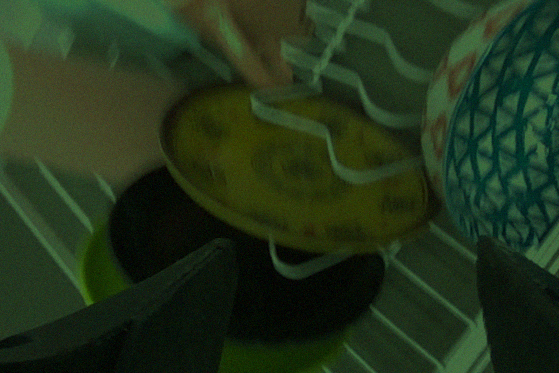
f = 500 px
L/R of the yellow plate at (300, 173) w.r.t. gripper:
left
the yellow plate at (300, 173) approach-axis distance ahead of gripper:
9.4 centimetres
